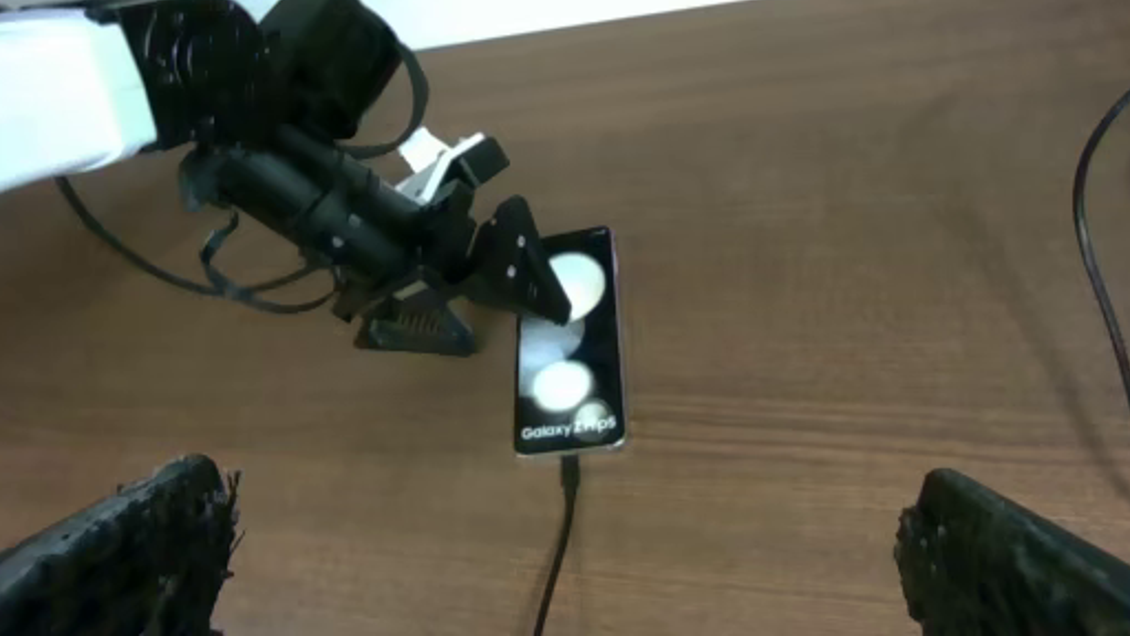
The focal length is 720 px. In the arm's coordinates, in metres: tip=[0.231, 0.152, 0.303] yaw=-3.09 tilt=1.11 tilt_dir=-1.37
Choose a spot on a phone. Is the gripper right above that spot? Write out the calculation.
Phone: at (568, 418)
Going straight down, the gripper lands: below the image
Offset right in the image ≈ -0.095 m
Offset up in the image ≈ 0.154 m
Image right, in the arm's axes = (cos(yaw), sin(yaw)) = (cos(-3.09), sin(-3.09)) = (-0.999, -0.052)
Image up, in the arm's axes = (-sin(yaw), cos(yaw)) = (0.052, -0.999)
Move = offset right * image right + offset up * image up = -0.095 * (-0.999, -0.052) + 0.154 * (0.052, -0.999) = (0.103, -0.149) m
Target = tip + move = (0.231, 0.152) + (0.103, -0.149) = (0.334, 0.003) m
Length of the move = sqrt(0.103^2 + (-0.149)^2) = 0.181 m
Lined up (within 0.02 m)? 0.181 >= 0.02, so no
